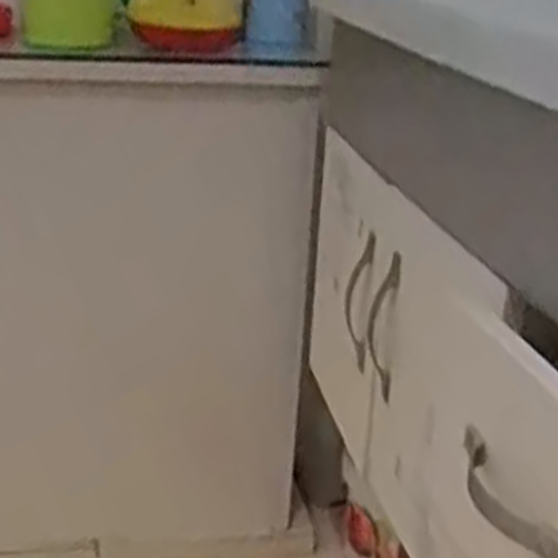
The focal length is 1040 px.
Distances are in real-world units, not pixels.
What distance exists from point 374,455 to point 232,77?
529 mm

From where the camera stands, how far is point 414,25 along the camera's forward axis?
1147 mm

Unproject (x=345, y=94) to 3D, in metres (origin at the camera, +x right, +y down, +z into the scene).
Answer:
(0.077, -0.214, 1.213)

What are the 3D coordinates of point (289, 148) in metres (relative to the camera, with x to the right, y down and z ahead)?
(0.014, -0.174, 1.393)

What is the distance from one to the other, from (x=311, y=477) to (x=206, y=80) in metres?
0.579

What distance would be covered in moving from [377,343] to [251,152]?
20.21 inches

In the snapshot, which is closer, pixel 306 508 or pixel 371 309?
pixel 371 309

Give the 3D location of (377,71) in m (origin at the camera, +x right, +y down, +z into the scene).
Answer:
(0.109, -0.230, 1.160)

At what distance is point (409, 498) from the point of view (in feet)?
3.031

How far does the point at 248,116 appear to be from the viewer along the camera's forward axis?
135.6cm

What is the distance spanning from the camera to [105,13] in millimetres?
1310

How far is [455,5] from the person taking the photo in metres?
1.118

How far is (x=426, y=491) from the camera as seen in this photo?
2.952ft

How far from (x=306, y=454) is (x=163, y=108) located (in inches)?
20.69

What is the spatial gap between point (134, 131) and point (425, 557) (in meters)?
0.752

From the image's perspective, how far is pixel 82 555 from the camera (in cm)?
145.2

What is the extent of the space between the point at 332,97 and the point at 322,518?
611 millimetres

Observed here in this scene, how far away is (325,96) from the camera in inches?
48.51

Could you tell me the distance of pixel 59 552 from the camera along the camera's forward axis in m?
1.445
